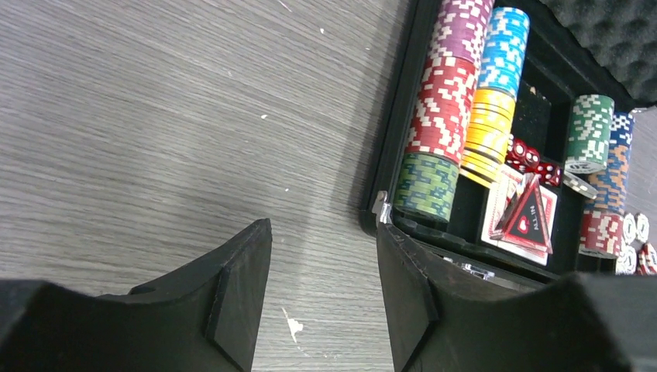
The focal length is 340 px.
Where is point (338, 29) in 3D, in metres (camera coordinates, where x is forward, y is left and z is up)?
(0.226, -0.007, 0.106)

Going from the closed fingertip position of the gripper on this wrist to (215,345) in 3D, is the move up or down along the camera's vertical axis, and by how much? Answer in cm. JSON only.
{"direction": "down", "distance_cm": 1.7}

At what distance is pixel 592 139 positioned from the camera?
304mm

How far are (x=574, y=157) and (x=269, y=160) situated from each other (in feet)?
0.937

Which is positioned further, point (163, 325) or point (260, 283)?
point (260, 283)

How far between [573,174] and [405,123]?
243 millimetres

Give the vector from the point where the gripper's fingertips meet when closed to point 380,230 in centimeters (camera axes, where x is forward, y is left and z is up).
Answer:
(-1.9, -2.4, 0.1)

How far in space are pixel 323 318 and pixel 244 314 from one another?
12.4 centimetres

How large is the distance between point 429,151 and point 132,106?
6.50 inches

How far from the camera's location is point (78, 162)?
155mm

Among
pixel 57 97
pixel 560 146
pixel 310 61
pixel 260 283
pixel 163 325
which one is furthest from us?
pixel 560 146

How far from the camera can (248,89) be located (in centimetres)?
19.5

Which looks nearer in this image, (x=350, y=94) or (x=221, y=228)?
(x=221, y=228)

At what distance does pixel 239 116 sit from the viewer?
0.630ft

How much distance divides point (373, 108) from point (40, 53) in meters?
0.185

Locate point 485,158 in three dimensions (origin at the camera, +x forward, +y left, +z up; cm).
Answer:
(22.8, -10.8, 1.9)

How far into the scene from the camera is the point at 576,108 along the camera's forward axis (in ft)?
1.048

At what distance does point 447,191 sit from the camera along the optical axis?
20.3 cm

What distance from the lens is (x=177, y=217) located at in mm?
174

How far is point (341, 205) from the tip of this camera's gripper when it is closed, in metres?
0.074

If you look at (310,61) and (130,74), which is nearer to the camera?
(130,74)

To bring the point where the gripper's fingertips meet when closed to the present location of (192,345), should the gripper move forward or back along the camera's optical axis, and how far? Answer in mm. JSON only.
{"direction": "back", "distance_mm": 86}

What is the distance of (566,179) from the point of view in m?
0.308

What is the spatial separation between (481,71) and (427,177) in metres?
0.101

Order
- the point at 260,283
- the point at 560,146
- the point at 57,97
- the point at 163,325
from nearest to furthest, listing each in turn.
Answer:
the point at 163,325 < the point at 260,283 < the point at 57,97 < the point at 560,146

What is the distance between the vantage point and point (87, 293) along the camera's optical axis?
0.155 meters

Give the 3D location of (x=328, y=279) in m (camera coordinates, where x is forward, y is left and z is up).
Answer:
(0.216, 0.000, -0.060)
